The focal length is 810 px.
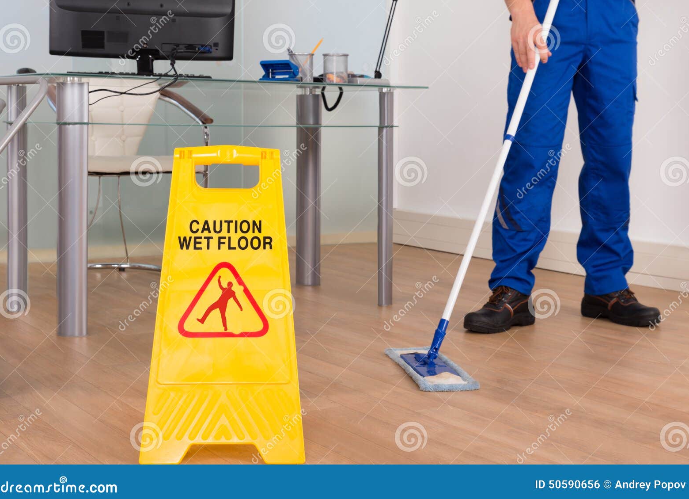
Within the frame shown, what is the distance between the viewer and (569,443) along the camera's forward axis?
4.90ft

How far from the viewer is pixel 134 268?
3.54 meters

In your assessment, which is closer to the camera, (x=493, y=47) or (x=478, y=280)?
(x=478, y=280)

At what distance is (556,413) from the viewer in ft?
5.47

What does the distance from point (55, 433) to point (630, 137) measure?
187 centimetres

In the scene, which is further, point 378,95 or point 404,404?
point 378,95

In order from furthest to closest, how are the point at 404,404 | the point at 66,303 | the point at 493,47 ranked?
the point at 493,47 > the point at 66,303 > the point at 404,404

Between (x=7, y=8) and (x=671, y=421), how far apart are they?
10.6 ft

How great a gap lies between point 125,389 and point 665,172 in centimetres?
234

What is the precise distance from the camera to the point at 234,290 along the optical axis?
145 centimetres

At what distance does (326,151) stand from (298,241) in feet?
4.28

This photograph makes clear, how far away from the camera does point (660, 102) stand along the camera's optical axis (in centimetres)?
323

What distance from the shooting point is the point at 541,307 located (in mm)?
2765

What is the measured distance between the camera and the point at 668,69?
10.5ft

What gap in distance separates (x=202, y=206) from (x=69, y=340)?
1.01m

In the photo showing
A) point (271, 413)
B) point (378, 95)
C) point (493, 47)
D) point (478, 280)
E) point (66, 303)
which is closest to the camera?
point (271, 413)

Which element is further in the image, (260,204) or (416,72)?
(416,72)

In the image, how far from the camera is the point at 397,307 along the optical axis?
2752 mm

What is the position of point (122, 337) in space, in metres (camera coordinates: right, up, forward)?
(-0.63, -0.25, 2.30)

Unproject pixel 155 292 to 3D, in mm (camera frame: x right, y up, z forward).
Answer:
(-701, -159, 3015)

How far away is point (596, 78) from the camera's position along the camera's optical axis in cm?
242

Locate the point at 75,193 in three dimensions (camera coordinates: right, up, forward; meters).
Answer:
(-0.75, 0.16, 2.27)
